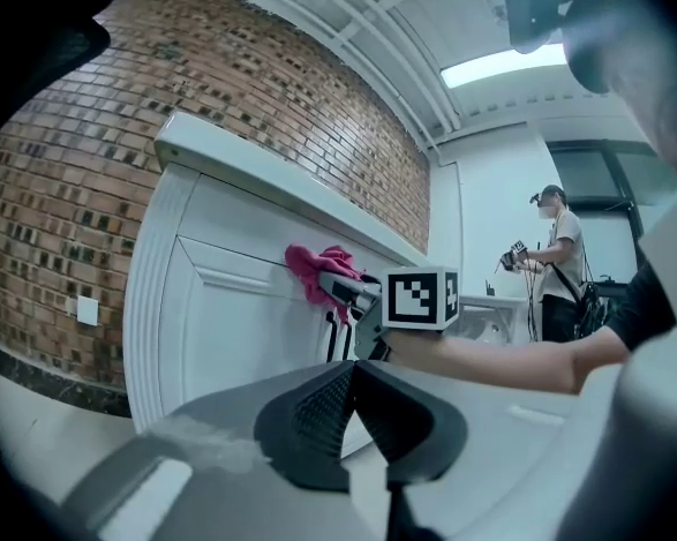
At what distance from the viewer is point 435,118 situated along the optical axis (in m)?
1.59

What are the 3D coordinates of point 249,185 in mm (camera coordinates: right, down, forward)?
(-126, -120, 218)

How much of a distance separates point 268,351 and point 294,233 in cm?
20.1

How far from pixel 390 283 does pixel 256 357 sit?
23.5 cm

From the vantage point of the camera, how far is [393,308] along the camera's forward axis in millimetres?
178

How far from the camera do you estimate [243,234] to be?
0.772 feet

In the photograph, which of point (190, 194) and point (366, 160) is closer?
point (190, 194)

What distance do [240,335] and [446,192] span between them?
2270 millimetres

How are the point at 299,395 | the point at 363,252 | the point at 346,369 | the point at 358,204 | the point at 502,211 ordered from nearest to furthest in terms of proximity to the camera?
the point at 299,395
the point at 346,369
the point at 363,252
the point at 358,204
the point at 502,211

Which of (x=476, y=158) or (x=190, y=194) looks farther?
(x=476, y=158)

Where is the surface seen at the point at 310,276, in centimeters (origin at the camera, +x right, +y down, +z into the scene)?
(-4.4, 0.9, 27.5)

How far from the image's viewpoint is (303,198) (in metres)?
0.25

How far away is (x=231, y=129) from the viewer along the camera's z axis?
565 mm

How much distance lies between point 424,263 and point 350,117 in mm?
1183

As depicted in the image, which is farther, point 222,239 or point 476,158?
point 476,158

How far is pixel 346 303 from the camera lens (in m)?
0.23

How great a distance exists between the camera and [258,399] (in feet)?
0.19

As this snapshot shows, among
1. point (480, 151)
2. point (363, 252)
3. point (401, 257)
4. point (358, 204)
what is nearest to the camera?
point (363, 252)

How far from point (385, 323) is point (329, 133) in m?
1.14

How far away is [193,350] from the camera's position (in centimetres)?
18.8

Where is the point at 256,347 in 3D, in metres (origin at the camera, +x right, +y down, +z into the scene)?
(-0.130, 0.122, 0.250)

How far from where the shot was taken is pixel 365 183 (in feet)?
3.57

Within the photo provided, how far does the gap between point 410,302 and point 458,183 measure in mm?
2206
